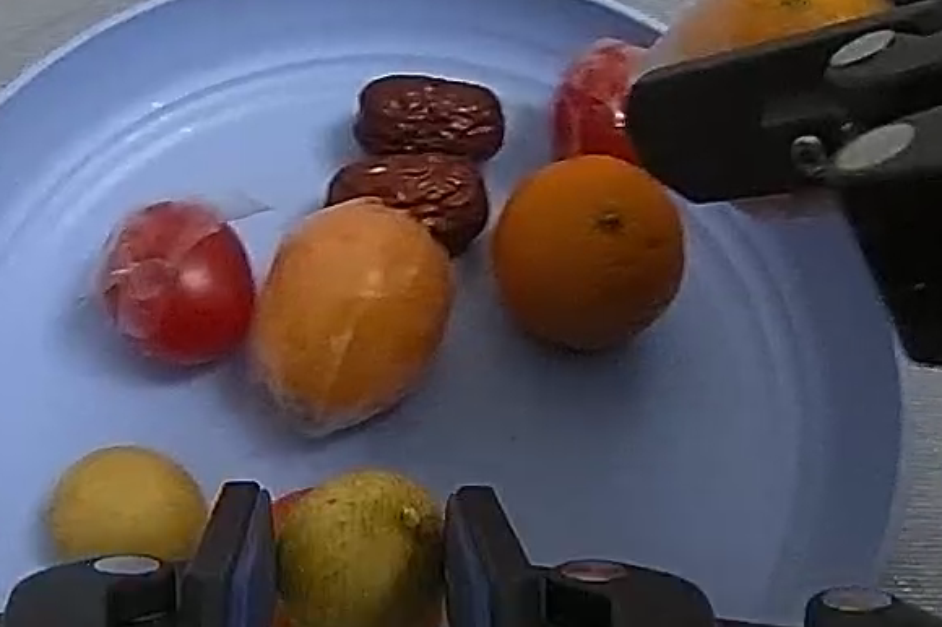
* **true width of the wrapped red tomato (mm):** 28
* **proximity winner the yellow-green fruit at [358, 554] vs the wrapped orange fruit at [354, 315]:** yellow-green fruit
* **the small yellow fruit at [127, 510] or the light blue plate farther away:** light blue plate
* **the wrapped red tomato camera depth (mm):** 223
